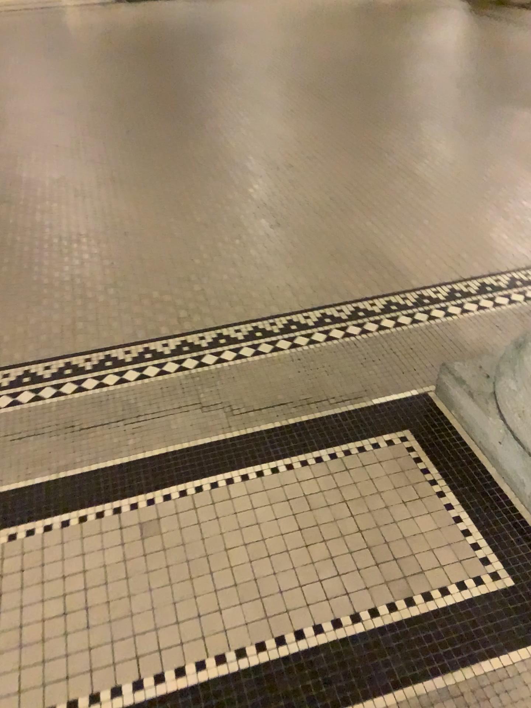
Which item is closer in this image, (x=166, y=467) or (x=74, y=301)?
(x=166, y=467)

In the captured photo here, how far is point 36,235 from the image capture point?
2.63 m

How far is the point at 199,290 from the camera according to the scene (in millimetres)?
2195

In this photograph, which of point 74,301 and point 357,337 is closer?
point 357,337

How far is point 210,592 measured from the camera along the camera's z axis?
1235 mm

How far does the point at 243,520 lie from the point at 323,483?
0.73 ft

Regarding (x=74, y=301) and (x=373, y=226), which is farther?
(x=373, y=226)

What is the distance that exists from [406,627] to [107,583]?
631 millimetres

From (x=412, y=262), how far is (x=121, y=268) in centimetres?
116

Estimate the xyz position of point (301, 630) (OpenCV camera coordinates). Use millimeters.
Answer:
(74, 565, 1169)

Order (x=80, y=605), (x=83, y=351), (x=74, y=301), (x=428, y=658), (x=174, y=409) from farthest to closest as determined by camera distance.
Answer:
(x=74, y=301) → (x=83, y=351) → (x=174, y=409) → (x=80, y=605) → (x=428, y=658)

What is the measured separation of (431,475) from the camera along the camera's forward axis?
1464mm

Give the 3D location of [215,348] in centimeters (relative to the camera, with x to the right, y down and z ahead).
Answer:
(-16, 1, 190)

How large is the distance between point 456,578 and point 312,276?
127 centimetres

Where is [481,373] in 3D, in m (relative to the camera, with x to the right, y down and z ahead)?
(0.58, 0.07, 1.57)

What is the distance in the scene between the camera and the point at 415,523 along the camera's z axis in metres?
1.35

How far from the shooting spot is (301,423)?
1.64 metres

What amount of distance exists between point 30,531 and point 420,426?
40.4 inches

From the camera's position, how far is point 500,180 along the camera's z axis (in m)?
3.04

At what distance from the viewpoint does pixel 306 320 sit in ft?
6.57

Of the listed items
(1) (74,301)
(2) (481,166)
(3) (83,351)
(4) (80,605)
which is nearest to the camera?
(4) (80,605)

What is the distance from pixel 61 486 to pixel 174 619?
464 mm

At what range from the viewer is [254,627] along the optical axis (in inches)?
46.5
